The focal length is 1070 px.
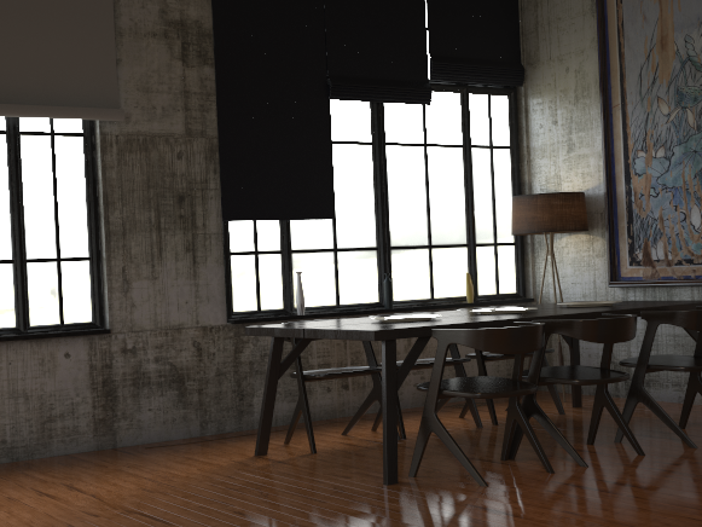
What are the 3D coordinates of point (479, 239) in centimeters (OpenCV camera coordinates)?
(134, -24, 1146)

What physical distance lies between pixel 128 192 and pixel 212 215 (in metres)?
0.82

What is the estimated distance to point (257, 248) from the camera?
9814mm

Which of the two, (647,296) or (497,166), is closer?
(647,296)

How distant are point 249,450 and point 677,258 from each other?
4497mm

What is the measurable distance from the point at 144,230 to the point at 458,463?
335cm

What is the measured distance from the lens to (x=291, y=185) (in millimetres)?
9966

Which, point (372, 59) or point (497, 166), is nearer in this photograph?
point (372, 59)

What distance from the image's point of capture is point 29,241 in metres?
8.52

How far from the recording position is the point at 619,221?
10.8 metres

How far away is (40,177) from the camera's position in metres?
8.60

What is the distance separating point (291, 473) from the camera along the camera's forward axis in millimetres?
7424

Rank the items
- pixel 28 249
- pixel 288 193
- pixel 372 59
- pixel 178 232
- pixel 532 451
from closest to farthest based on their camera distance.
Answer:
pixel 532 451 < pixel 28 249 < pixel 178 232 < pixel 288 193 < pixel 372 59

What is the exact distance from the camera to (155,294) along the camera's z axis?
907cm

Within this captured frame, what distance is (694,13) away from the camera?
10059 mm

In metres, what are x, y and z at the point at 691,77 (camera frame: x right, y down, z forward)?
(3.08, -1.68, 10.10)

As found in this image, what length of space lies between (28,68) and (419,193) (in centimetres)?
425

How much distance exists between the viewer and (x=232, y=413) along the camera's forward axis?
9480 mm

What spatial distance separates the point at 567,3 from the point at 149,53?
4.59 m

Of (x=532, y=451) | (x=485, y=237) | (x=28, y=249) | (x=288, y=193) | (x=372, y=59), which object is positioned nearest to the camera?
(x=532, y=451)

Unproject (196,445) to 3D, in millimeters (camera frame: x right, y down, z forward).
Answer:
(-1284, 1513, 8795)

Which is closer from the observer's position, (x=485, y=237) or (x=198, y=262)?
(x=198, y=262)

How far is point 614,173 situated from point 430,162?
1.79 meters
